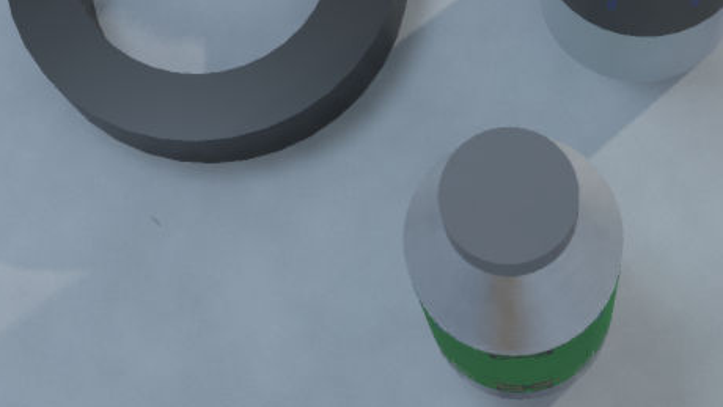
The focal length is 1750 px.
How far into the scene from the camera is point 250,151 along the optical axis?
0.511 m

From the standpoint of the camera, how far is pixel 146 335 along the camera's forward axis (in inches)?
20.01

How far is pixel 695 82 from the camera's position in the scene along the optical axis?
50.9 cm

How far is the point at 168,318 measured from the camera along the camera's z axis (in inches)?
20.03

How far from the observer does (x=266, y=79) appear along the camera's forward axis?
1.633ft

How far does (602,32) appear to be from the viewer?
1.564 feet

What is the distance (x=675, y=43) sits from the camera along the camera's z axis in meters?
0.480

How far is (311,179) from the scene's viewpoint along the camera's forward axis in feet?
1.687

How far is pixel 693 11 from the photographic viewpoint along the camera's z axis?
1.506 ft
